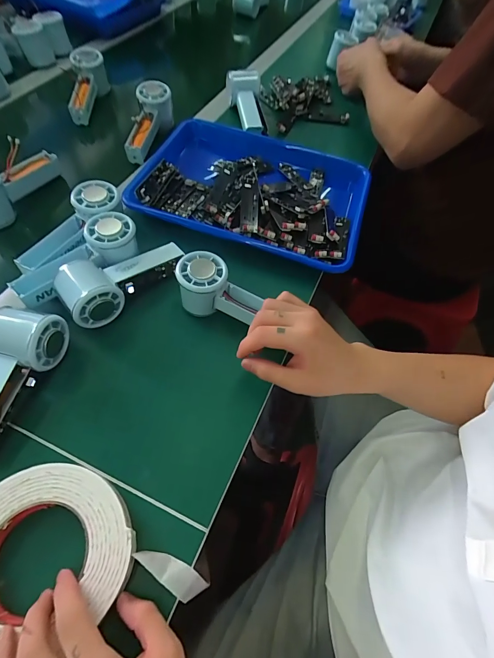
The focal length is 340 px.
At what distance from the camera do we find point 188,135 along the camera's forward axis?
585 mm

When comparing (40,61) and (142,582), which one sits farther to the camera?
(40,61)

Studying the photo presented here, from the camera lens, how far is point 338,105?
674 millimetres

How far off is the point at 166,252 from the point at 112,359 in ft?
0.484

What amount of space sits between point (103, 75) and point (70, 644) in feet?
2.719

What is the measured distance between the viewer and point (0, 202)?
0.442m

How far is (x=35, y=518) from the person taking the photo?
0.303 meters

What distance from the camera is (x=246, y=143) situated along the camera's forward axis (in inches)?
23.04

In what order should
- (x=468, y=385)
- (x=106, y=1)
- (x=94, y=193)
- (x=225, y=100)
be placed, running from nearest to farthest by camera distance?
(x=468, y=385), (x=94, y=193), (x=225, y=100), (x=106, y=1)

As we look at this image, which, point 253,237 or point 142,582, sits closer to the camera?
point 142,582

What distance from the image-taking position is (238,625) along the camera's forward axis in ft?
1.446

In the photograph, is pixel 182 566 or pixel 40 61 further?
pixel 40 61

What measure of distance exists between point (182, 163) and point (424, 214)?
1.561 ft

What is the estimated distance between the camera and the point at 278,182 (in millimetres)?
540

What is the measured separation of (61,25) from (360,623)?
1110 millimetres

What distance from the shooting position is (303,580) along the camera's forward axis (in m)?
0.453

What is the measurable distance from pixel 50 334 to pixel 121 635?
0.259 metres

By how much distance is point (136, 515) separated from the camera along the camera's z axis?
0.301 metres

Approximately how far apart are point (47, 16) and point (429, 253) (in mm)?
908

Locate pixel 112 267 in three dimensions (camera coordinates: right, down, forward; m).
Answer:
(-0.160, -0.073, 0.399)

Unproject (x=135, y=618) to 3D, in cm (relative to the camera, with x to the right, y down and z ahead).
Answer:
(-8.2, 21.4, 24.9)

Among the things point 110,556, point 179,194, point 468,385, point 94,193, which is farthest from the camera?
point 179,194

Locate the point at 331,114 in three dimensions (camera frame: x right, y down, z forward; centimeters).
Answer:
(16.8, -42.8, 67.0)
